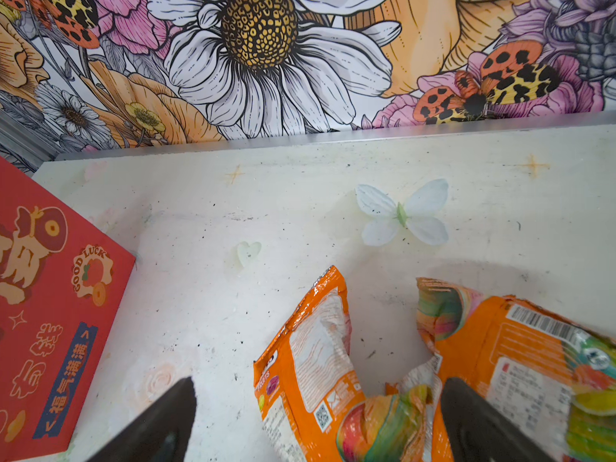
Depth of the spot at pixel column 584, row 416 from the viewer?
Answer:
It's 5.5 inches away.
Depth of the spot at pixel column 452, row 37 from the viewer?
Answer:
It's 11.0 inches away.
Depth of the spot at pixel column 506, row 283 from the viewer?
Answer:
It's 8.8 inches away.
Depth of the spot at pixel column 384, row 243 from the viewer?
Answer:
It's 10.9 inches away.
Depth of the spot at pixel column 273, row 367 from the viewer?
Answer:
It's 8.4 inches away.
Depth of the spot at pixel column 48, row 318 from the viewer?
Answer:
It's 10.3 inches away.
